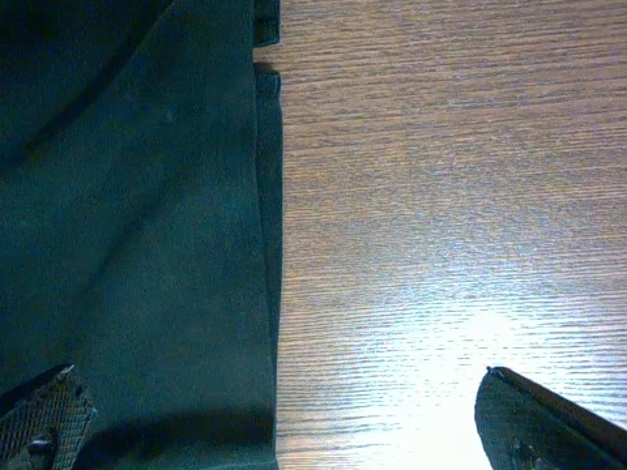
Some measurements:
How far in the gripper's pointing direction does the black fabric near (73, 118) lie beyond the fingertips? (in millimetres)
149
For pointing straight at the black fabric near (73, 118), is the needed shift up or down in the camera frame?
up
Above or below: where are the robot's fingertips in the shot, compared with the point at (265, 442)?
above
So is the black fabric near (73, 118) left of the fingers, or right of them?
left
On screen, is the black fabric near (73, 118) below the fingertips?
no
